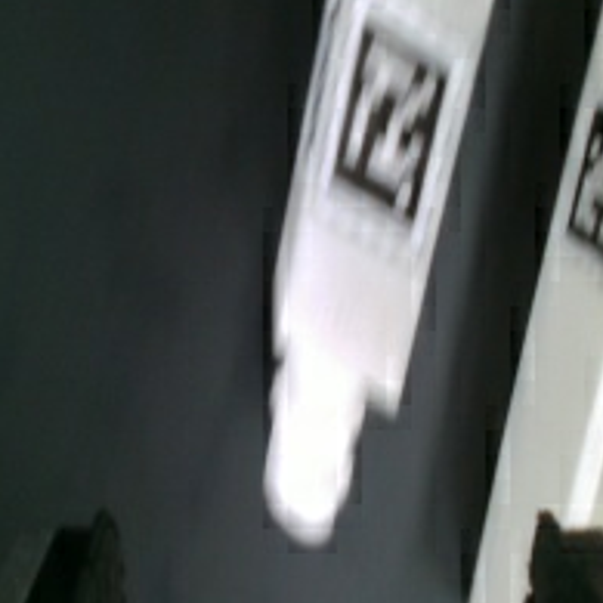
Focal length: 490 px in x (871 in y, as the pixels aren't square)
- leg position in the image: (x=360, y=239)
